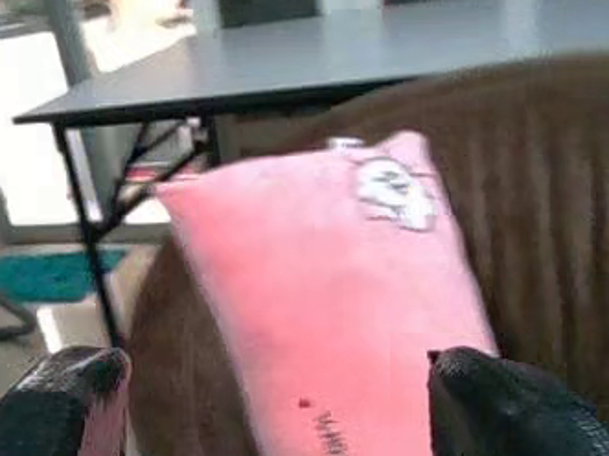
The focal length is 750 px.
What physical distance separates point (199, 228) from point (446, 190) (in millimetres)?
292

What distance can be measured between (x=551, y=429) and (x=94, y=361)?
0.050m

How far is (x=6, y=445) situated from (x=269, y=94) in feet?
3.124

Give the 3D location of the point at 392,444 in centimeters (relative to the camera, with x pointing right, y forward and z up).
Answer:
(7.0, 59.1, -17.3)

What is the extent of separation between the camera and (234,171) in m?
0.665

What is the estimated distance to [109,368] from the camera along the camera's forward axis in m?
0.086

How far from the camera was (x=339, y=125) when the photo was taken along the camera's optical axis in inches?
33.68

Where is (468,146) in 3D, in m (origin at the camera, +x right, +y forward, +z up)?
(0.168, 0.813, 0.083)

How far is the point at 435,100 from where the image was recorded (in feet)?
2.766

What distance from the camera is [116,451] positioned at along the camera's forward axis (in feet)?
0.302

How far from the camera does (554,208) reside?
77.9 centimetres

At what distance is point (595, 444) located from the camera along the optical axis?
0.236 feet

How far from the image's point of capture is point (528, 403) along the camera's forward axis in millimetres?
80

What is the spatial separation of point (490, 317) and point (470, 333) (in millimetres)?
149

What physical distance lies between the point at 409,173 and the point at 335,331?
171mm

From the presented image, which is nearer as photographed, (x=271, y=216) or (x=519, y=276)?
(x=271, y=216)

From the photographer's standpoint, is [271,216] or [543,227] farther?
[543,227]

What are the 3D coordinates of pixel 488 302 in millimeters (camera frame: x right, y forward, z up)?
(188, 790, -79)

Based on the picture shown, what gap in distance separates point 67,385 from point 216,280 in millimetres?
559

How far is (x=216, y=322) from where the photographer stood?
64.7 centimetres
